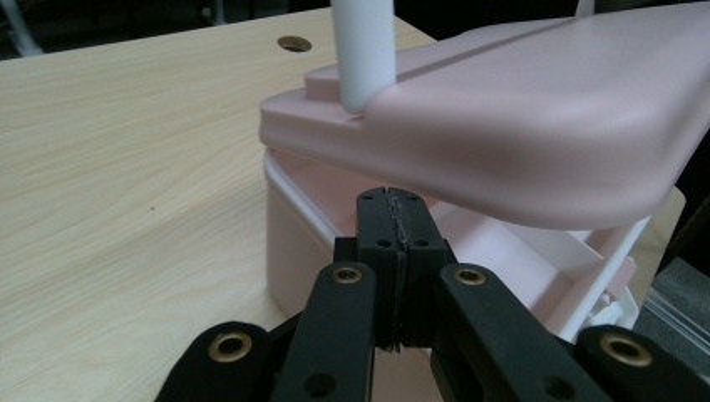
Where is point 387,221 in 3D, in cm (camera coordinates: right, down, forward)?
(0.8, 0.5, 9.2)

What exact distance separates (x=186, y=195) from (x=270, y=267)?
12.4cm

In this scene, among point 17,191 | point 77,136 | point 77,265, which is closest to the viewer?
point 77,265

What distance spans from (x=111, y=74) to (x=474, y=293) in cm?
46.9

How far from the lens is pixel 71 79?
38.1cm

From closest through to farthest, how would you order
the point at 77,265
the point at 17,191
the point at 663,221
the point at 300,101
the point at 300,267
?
the point at 300,101, the point at 300,267, the point at 77,265, the point at 17,191, the point at 663,221

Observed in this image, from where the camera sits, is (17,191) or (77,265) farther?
(17,191)

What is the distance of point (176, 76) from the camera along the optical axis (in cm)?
42.0

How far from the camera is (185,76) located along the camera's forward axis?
1.389 feet

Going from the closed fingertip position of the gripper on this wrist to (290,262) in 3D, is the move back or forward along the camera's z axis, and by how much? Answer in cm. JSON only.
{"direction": "forward", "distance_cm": 9.9}

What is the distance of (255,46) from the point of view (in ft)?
1.646

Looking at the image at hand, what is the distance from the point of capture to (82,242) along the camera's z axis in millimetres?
266

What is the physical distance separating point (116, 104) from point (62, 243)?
17.1 centimetres

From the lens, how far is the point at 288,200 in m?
0.169

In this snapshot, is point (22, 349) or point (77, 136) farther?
point (77, 136)

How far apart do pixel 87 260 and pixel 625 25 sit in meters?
0.353

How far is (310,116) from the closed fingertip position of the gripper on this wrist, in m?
0.044

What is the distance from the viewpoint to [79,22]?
5.052ft

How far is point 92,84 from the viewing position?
38.2 centimetres

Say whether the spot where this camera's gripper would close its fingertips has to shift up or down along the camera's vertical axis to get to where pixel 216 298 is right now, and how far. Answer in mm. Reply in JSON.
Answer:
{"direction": "down", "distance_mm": 62}

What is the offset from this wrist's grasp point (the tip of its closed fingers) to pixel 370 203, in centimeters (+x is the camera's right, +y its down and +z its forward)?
(-0.5, -0.7, -0.8)

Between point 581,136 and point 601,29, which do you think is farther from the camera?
point 601,29

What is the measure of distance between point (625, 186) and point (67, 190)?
36.1 cm

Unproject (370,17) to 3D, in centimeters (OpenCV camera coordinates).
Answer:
(0.4, -5.2, 10.2)

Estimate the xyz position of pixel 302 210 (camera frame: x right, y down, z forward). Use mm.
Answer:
(-24, 4, 162)

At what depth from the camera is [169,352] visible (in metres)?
0.230
